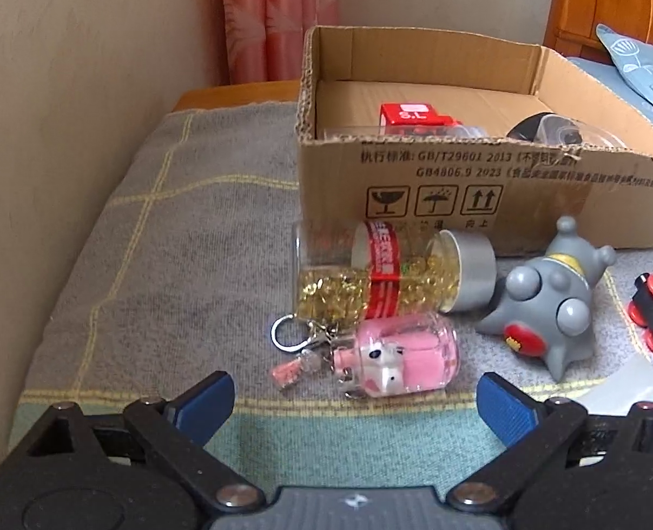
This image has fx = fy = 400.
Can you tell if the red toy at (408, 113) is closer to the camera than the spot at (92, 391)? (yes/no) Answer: No.
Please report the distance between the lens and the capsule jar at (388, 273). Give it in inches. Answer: 6.4 inches.
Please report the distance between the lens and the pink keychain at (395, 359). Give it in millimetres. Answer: 151 millimetres.
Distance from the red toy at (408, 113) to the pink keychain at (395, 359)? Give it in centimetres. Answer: 17.0 centimetres.
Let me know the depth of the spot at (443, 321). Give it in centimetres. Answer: 15.8 centimetres.
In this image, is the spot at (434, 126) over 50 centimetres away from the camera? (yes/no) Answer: No.
